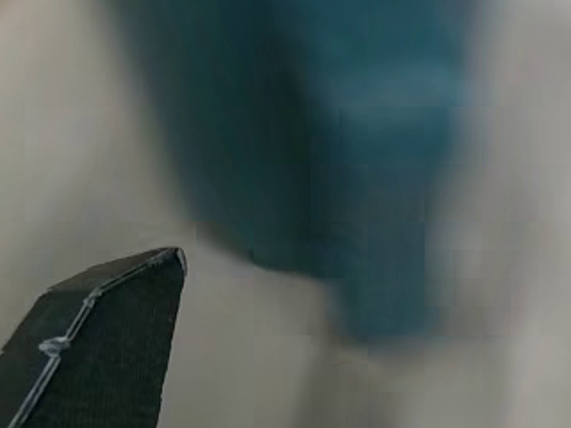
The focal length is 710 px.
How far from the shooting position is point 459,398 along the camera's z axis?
13.6 centimetres

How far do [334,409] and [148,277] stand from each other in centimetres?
6.0

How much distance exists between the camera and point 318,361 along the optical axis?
0.469 feet

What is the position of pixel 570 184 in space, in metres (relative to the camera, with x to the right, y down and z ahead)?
(0.068, -0.007, 0.162)

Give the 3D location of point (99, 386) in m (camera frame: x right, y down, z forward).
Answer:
(-0.019, 0.017, 0.074)

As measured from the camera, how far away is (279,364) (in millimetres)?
143

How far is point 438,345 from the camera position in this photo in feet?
0.47

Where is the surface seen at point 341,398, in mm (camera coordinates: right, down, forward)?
(11, 36, 138)

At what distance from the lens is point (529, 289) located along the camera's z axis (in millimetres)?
147

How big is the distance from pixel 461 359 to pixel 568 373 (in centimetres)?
2.1

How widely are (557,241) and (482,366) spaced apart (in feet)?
0.12

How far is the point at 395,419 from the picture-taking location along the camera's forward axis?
13.5 cm

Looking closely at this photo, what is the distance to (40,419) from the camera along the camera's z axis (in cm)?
6.5

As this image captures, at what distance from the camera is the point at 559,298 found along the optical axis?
14.5 cm

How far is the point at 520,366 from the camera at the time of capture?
0.453 feet

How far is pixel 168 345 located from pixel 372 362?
0.06 meters
